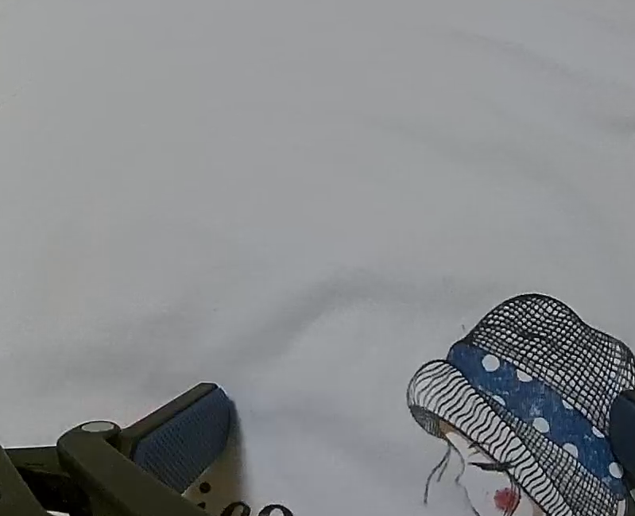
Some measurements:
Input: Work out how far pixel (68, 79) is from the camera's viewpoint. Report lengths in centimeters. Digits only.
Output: 21.0
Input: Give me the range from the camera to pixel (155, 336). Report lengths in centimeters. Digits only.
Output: 15.9
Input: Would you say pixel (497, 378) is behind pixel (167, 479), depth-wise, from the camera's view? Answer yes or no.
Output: yes
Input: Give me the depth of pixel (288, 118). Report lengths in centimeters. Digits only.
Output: 18.5
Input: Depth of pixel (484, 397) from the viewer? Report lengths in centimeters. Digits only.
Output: 14.0
